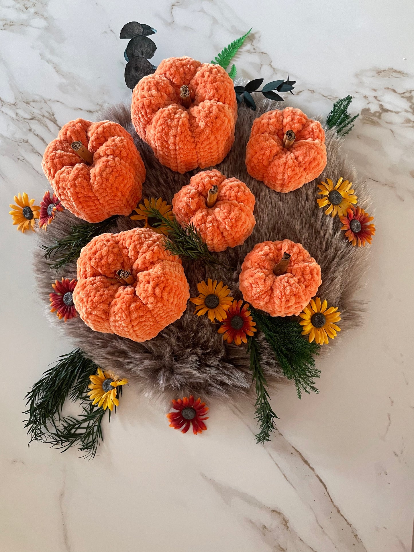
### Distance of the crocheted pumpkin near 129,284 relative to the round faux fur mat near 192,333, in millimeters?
106

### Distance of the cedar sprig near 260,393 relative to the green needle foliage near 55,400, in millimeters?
278

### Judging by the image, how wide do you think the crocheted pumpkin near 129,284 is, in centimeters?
12.6

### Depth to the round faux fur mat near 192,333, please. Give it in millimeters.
586

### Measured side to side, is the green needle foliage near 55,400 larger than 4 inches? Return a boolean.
true

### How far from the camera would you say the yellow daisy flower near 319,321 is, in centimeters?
59.8

